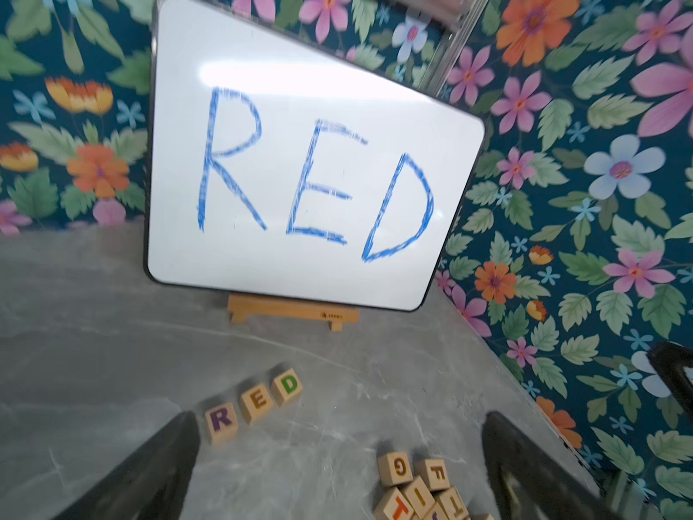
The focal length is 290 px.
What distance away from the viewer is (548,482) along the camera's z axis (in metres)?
0.068

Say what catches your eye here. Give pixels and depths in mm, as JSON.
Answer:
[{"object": "wooden easel", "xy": [292, 312], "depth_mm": 419}]

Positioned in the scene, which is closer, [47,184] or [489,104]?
[47,184]

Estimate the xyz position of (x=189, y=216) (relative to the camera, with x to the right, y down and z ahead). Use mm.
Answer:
(-189, -49, 350)

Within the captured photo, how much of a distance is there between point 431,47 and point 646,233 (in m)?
0.470

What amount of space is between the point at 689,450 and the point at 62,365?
860mm

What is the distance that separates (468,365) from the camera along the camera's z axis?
0.542 m

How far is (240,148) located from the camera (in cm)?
34.2

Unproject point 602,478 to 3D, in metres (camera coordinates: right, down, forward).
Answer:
(0.456, 0.364, 0.516)

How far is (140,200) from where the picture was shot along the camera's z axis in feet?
1.565

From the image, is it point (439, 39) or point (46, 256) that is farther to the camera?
point (439, 39)

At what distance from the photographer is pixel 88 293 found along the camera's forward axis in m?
0.379

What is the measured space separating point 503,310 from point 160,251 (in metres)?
0.629

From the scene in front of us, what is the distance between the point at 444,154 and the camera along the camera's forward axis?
0.414m

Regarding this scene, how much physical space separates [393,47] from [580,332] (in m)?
0.588

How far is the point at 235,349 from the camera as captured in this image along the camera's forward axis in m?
0.404

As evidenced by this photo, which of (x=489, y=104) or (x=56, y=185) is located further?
(x=489, y=104)

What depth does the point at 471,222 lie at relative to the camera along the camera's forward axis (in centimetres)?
63.5
